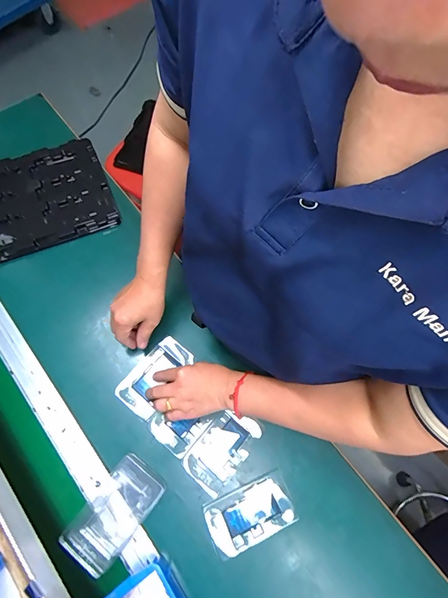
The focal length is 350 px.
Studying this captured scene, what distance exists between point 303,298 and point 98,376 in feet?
1.41

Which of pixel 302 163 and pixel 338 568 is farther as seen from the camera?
pixel 338 568

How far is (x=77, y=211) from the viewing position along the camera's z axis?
66.3 cm

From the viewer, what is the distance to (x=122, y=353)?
0.58 metres

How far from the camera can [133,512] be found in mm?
476

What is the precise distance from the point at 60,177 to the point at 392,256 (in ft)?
2.23

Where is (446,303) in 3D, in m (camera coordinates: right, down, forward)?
(0.124, 0.003, 0.193)

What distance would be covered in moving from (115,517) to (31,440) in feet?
0.57

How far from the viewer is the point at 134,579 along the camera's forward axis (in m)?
0.42

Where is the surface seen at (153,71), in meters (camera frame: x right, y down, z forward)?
(-0.227, -0.729, 1.114)

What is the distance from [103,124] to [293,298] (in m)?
1.08

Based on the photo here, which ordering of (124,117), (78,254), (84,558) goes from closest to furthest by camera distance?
1. (84,558)
2. (78,254)
3. (124,117)

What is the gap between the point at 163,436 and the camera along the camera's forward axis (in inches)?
20.84

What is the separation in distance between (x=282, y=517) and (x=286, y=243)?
447 mm

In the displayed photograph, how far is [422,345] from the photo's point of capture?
0.22 m

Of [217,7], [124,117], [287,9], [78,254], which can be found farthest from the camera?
[124,117]

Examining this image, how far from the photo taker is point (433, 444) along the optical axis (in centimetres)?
32.5

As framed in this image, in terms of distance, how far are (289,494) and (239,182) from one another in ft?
1.56

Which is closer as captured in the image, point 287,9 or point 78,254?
point 287,9

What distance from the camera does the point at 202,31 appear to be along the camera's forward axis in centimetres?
22.1

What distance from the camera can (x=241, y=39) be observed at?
20.4cm

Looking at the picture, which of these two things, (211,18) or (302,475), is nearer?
(211,18)

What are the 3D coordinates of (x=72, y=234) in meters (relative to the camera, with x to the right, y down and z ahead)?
(-0.283, -0.120, 0.649)
